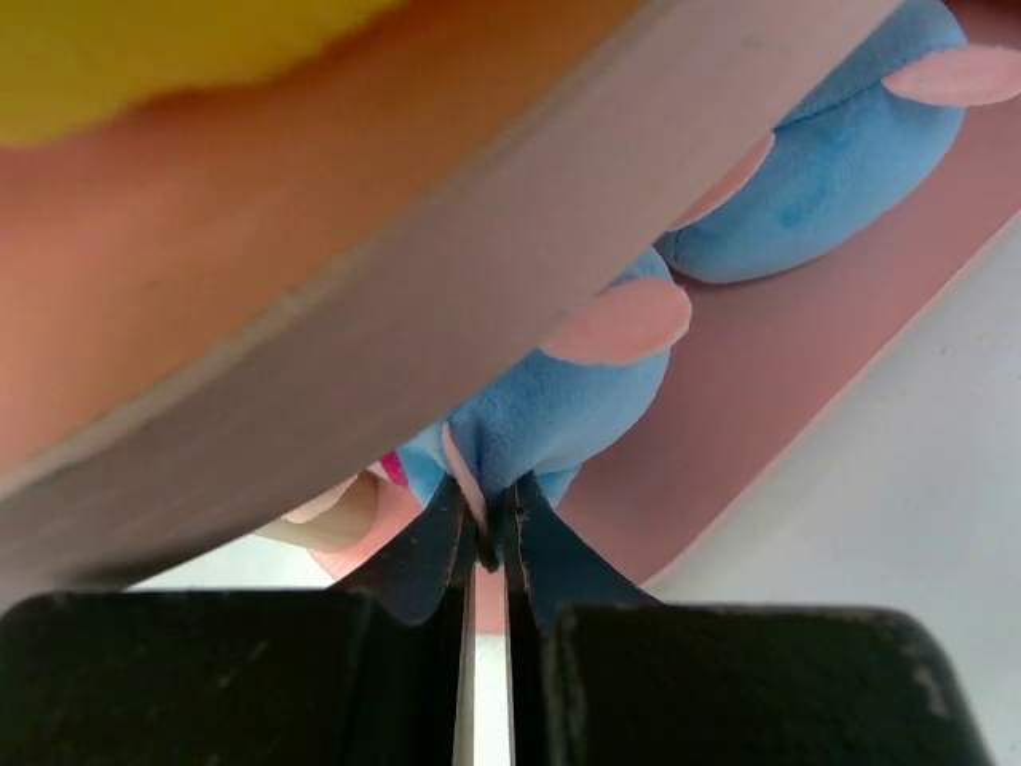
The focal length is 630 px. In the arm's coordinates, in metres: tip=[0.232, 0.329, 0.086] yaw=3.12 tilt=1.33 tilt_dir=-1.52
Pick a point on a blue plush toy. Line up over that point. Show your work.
Blue plush toy: at (559, 422)
Where the gripper would land: (494, 473)
Gap right in the image ~ 0.022 m
Gap up in the image ~ 0.000 m
Image right, in the arm's axes = (cos(yaw), sin(yaw)) = (cos(3.12), sin(3.12)) = (-1.000, 0.022)
Image up, in the arm's axes = (-sin(yaw), cos(yaw)) = (-0.022, -1.000)
Move = gap right * image right + gap up * image up = 0.022 * (-1.000, 0.022) + 0.000 * (-0.022, -1.000) = (-0.022, 0.000) m
Target = tip + move = (0.232, 0.329) + (-0.022, 0.000) = (0.210, 0.329) m
Length of the move = sqrt((-0.022)**2 + 0.000**2) = 0.022 m
Lined up before the move (within 0.02 m)? 0.022 >= 0.02, so no
